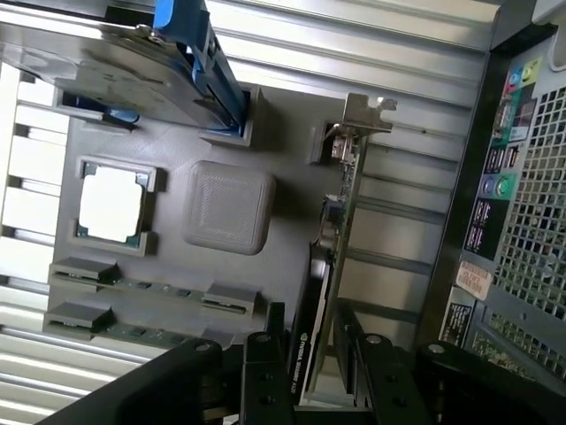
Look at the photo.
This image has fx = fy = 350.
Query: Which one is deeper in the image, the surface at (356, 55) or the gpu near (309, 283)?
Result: the surface at (356, 55)
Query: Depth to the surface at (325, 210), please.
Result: 20 cm
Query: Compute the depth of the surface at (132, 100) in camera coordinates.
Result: 20 cm
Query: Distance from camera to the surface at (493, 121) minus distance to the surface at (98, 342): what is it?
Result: -4 cm
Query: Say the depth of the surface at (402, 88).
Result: 25 cm
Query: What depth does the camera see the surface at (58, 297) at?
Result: 26 cm
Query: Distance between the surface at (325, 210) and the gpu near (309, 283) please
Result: 4 cm
